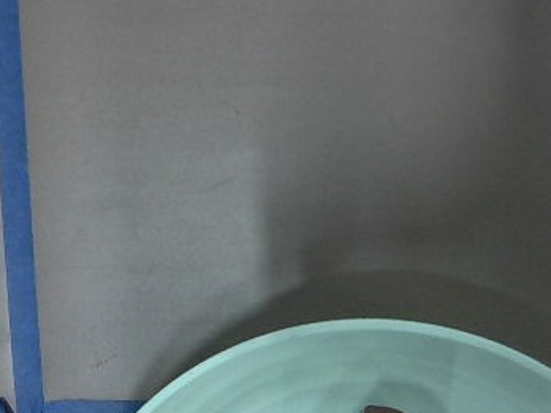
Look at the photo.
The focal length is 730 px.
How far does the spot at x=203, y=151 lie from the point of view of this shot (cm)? About 23.9 cm.
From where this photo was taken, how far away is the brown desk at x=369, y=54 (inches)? About 9.0 in.
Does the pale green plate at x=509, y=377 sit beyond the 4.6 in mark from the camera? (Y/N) Y.
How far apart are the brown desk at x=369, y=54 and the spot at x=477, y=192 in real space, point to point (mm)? About 55 mm.
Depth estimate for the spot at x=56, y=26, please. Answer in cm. About 24.1 cm.
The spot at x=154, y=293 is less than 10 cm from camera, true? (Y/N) N.
